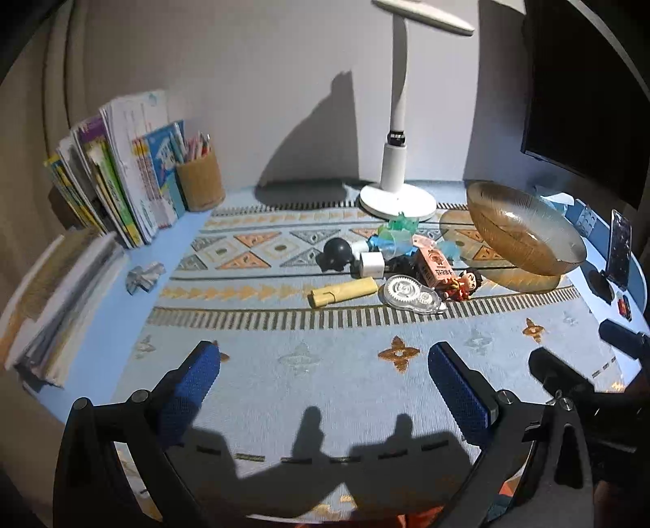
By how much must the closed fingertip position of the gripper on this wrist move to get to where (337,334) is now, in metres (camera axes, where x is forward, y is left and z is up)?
(0.130, -0.017, -0.032)

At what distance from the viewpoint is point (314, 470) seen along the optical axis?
156mm

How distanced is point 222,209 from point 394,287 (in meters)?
0.390

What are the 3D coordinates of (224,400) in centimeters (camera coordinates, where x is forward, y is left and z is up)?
(20.3, 9.4, -12.3)

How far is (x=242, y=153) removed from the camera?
0.499 m

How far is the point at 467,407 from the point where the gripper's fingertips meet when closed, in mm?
82

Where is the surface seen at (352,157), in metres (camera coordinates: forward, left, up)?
(0.512, -0.068, 0.252)

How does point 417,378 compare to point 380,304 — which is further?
point 380,304

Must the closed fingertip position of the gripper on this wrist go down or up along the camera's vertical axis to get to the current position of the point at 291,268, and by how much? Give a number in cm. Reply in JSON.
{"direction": "up", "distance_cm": 3.9}

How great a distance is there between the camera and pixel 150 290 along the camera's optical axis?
316 millimetres

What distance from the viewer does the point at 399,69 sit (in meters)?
0.321

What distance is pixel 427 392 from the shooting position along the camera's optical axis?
0.203 m

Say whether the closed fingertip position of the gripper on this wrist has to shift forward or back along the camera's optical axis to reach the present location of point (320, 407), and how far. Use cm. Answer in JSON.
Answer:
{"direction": "forward", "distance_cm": 6.9}

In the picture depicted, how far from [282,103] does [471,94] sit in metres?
0.421

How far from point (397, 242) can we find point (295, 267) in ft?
0.470

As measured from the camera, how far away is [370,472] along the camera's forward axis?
15.2 cm

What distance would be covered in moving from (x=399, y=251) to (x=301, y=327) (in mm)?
164

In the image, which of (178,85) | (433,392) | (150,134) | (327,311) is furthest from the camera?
(178,85)

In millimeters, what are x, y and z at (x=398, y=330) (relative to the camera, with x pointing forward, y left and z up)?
(260, -84, -64)

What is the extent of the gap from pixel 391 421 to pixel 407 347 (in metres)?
0.083

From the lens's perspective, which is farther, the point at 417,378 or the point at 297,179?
the point at 297,179

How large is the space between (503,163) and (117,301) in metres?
0.883

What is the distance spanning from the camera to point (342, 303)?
0.293m

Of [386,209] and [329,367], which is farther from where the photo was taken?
[386,209]

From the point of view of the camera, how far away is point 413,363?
22.8cm

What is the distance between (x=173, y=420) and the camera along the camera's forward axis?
0.063 meters

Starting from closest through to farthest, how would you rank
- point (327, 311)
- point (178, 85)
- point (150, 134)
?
1. point (327, 311)
2. point (150, 134)
3. point (178, 85)
